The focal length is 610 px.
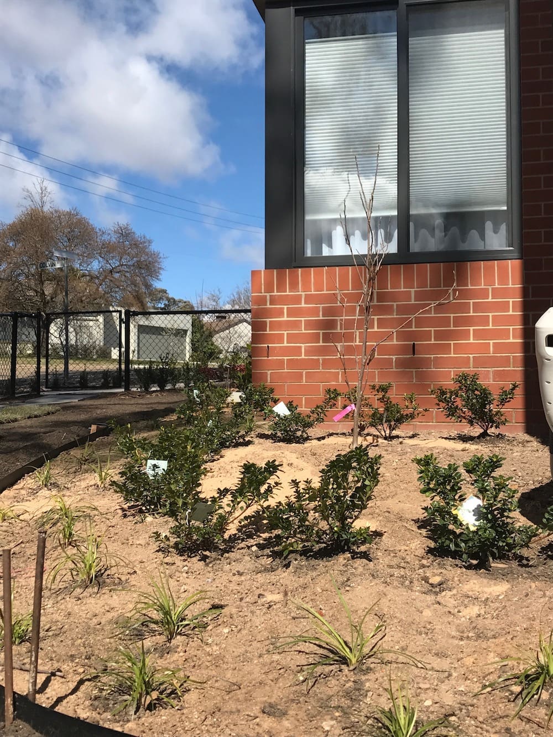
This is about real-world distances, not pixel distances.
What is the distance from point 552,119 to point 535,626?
4.73 metres

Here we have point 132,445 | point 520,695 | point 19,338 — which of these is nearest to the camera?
point 520,695

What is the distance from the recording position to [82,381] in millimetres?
12625

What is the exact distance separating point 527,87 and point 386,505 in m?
4.18

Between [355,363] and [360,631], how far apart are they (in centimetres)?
385

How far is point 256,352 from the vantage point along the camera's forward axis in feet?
18.9

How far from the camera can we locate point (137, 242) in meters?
35.9

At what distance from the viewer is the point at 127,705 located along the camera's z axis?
177 centimetres

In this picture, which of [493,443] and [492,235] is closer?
[493,443]

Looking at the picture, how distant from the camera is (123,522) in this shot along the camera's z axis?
3410 millimetres

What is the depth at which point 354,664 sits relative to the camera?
189cm

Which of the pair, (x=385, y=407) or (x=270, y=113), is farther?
(x=270, y=113)

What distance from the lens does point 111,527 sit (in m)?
3.33

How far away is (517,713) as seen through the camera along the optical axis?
5.30 ft

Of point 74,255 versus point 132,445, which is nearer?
point 132,445

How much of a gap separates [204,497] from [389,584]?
1249 mm

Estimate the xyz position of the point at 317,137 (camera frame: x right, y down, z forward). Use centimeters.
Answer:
(40, -223, 588)

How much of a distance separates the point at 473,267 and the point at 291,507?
3.49m

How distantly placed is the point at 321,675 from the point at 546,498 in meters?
1.88

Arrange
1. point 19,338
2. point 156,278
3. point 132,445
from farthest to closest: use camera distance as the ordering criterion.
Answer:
point 156,278, point 19,338, point 132,445

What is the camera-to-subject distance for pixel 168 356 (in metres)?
12.2

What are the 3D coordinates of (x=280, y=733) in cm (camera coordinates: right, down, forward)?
(1, 97, 161)

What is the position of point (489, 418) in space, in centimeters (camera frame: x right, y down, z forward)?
(167, 39, 478)
